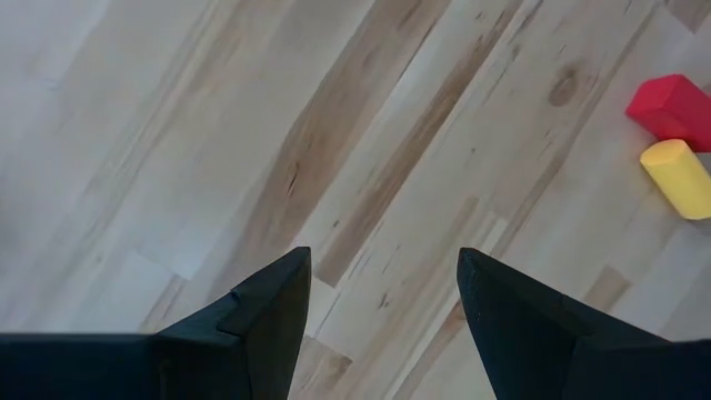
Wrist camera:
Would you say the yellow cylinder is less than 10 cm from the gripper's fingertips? no
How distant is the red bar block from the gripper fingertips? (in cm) roughly 27.6 cm
